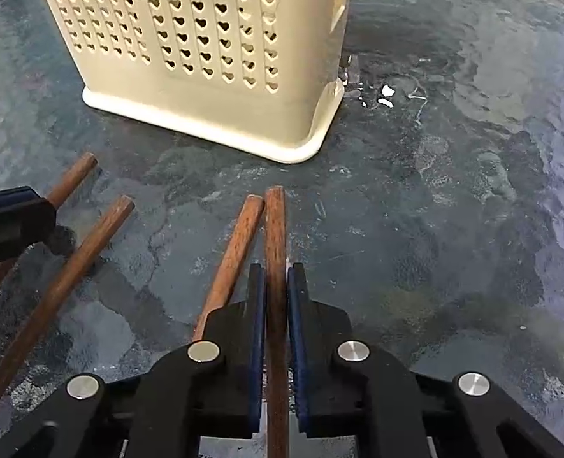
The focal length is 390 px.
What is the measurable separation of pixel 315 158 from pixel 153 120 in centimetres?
7.9

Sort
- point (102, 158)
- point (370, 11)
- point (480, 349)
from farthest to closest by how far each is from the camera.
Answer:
point (370, 11)
point (102, 158)
point (480, 349)

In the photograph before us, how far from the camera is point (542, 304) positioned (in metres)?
0.130

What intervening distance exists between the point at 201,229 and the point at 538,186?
15.6 cm

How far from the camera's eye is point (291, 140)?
15.9 centimetres

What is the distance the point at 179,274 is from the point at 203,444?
0.062 metres

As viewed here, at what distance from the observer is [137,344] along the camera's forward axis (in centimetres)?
12.6

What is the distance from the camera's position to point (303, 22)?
4.27 inches

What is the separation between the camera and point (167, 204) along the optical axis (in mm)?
157

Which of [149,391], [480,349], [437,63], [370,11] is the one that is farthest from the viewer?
[370,11]

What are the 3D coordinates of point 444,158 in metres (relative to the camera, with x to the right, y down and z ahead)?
(0.075, -0.031, 0.168)

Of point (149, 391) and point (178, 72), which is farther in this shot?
point (178, 72)

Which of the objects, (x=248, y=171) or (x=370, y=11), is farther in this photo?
(x=370, y=11)

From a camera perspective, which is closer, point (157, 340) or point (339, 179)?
point (157, 340)

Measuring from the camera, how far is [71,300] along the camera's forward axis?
13.4 cm

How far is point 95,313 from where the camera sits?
13.1cm

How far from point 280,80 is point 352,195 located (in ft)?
0.183

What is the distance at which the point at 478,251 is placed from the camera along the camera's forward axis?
0.144m

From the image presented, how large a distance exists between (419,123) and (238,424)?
0.529 feet

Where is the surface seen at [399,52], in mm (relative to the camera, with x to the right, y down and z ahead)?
(72, -104, 212)

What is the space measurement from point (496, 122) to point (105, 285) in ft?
0.660

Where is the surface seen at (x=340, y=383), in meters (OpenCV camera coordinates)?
(0.012, 0.032, 0.076)

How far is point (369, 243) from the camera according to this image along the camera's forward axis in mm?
147
